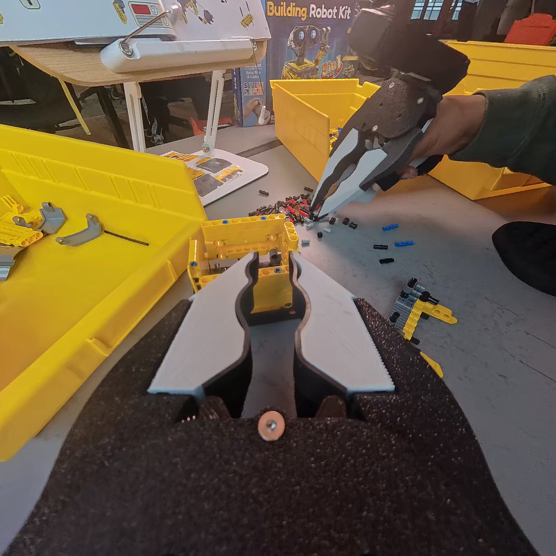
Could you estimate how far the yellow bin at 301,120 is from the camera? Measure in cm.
39.4 cm
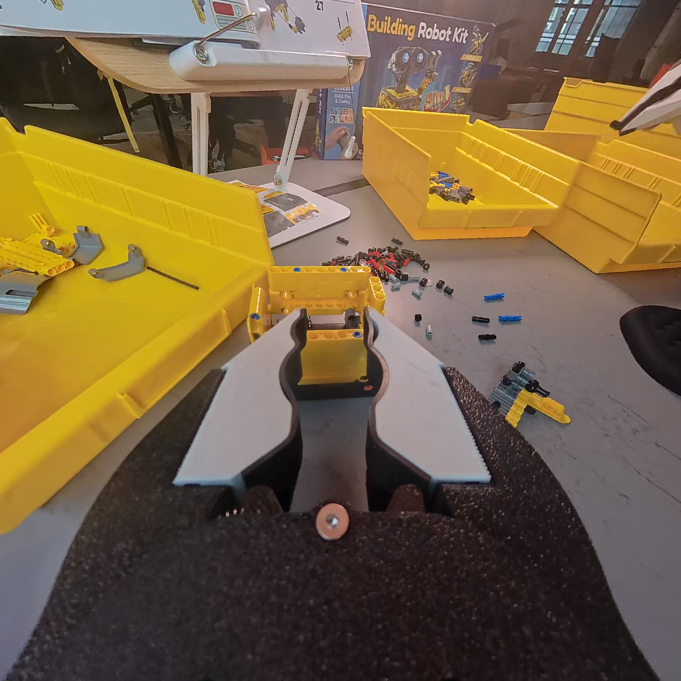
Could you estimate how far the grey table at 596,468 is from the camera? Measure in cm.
19.3 cm
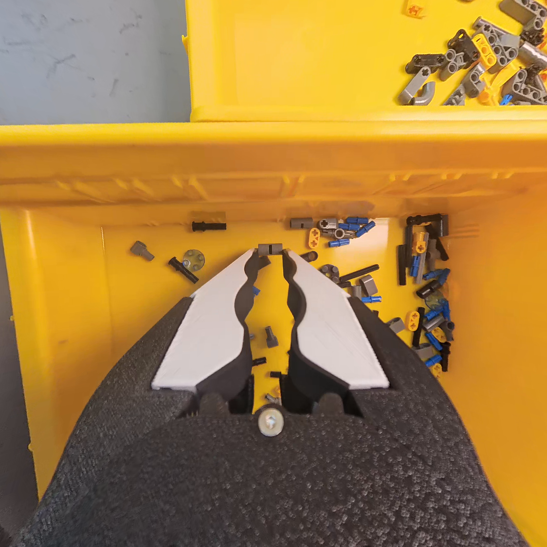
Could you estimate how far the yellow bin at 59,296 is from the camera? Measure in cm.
13.2 cm
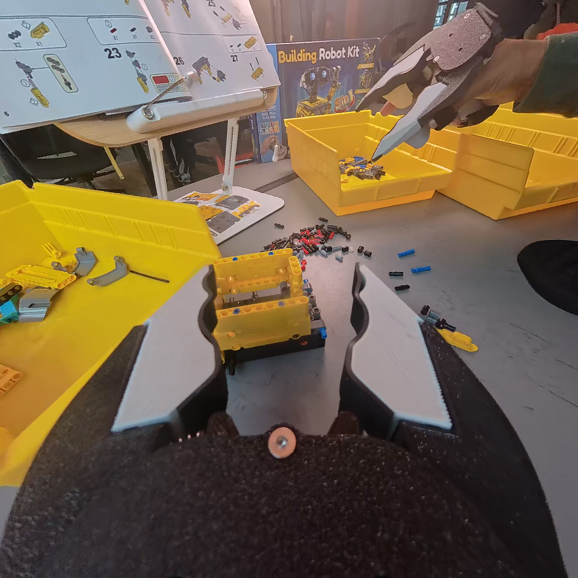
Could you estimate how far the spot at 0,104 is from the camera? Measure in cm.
18.4 cm
